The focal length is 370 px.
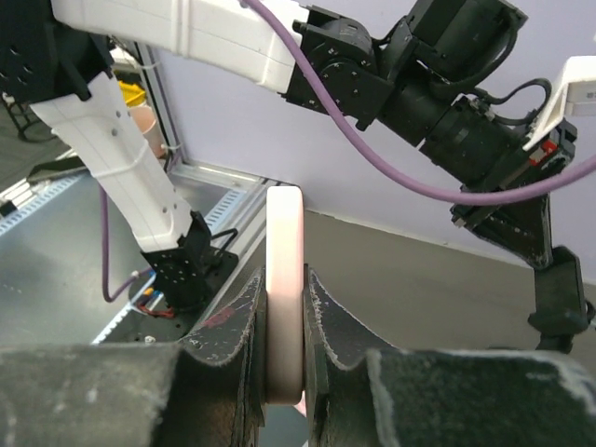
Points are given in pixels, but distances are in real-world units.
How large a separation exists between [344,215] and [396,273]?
0.660 feet

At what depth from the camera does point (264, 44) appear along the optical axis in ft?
0.892

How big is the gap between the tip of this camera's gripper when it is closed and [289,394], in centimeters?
5.0

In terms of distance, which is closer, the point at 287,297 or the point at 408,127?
the point at 287,297

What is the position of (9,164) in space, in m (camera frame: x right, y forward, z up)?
(-1.819, 2.276, 0.393)

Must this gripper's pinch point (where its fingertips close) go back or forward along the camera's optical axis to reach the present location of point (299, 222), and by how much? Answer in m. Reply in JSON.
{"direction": "back", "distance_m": 0.032}

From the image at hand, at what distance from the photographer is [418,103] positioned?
0.289 meters

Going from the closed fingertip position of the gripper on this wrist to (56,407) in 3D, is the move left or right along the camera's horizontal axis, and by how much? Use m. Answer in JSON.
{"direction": "left", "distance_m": 0.017}

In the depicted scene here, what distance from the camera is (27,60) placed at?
274 mm

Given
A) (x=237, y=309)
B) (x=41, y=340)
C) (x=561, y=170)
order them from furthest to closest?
(x=41, y=340)
(x=561, y=170)
(x=237, y=309)

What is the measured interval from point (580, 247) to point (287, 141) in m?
0.518

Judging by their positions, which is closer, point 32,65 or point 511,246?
point 32,65

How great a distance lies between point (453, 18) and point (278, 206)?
0.226 meters

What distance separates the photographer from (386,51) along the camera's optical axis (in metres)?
0.294

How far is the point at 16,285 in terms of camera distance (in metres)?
0.595

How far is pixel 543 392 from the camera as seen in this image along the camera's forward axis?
3.2 cm

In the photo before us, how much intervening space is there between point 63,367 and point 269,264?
0.271ft

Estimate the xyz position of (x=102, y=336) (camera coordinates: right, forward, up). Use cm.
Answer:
(-27.9, 51.8, -15.8)

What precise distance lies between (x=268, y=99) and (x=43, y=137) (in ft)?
8.404

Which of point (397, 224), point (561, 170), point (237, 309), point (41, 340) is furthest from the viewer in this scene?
point (397, 224)

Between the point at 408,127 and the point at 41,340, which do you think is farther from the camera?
the point at 41,340

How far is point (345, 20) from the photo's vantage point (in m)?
0.295

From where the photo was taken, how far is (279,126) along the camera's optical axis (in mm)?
665

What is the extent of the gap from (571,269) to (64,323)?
0.636 m

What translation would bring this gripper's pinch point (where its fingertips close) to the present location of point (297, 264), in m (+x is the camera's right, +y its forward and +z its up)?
(0.004, -0.034, 0.008)

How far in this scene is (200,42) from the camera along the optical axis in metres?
0.274

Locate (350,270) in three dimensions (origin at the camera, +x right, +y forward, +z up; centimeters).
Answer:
(8.5, 58.7, -7.1)
